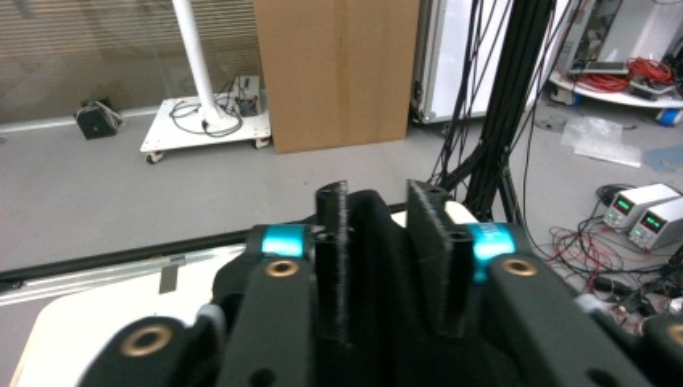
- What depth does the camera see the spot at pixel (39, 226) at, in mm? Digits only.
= 1505
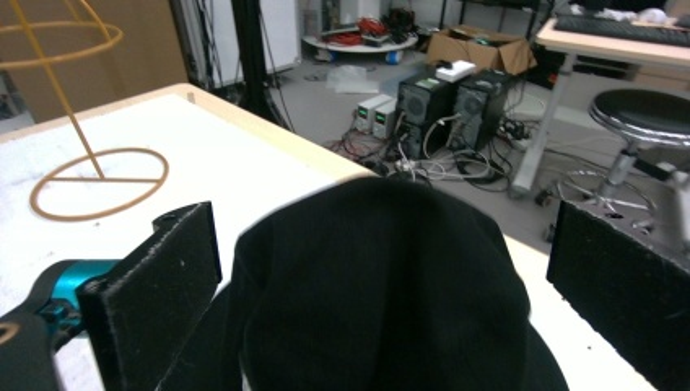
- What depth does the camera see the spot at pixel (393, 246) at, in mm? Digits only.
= 157
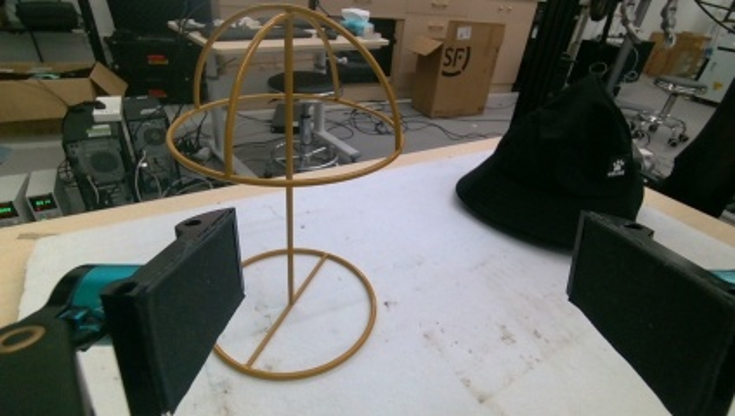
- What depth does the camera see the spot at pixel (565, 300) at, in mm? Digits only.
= 398
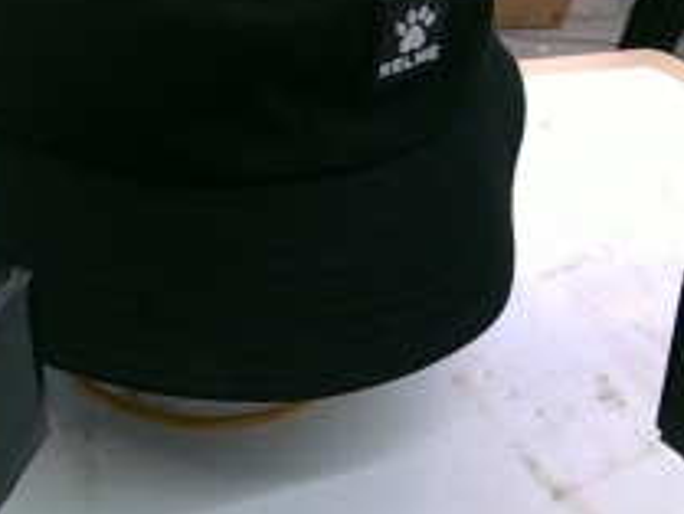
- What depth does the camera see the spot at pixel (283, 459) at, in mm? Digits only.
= 298
